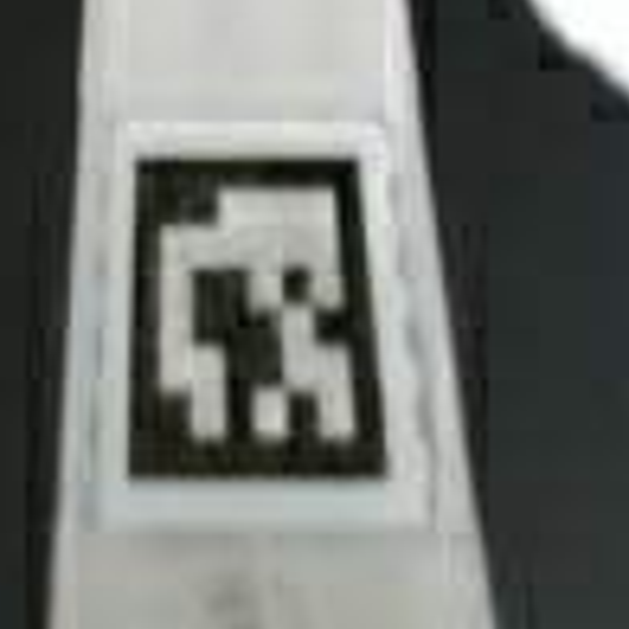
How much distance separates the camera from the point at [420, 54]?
203 millimetres
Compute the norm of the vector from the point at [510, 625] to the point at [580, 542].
16 millimetres
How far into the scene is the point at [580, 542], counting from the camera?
191 millimetres
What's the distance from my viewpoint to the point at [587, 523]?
192 millimetres
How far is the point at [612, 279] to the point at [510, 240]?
19 millimetres
